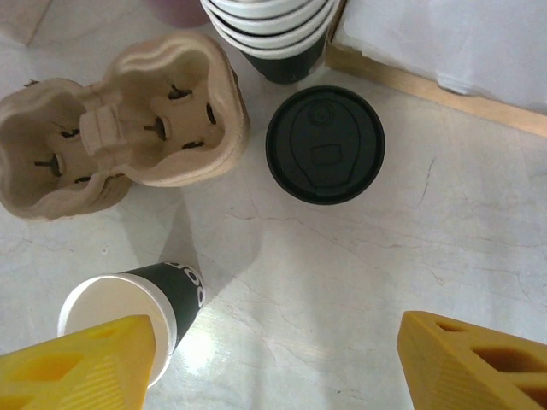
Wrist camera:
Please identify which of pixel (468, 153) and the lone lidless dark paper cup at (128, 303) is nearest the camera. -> The lone lidless dark paper cup at (128, 303) is nearer.
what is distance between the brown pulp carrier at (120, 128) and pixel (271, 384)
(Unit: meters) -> 0.276 meters or so.
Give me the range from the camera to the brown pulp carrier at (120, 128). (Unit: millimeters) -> Depth: 258 millimeters.
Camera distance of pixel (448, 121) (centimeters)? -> 29.9 centimeters, roughly.
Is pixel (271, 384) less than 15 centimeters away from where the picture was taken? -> No
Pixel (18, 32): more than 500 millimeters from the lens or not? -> No
